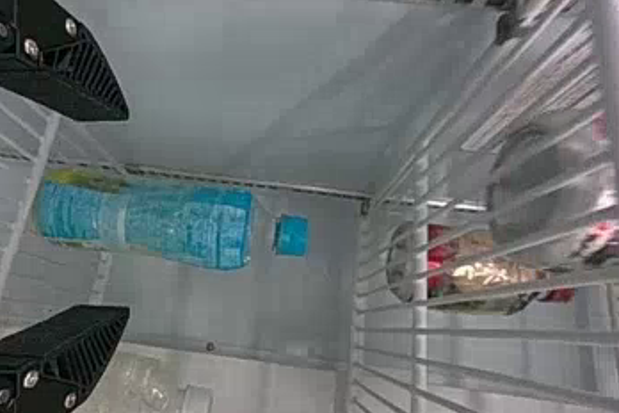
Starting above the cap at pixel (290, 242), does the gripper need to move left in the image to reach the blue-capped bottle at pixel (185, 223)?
yes
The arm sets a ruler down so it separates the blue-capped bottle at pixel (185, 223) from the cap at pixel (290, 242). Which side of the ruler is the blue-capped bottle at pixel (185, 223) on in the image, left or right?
left
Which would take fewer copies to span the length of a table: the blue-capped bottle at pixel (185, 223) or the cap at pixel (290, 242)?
the blue-capped bottle
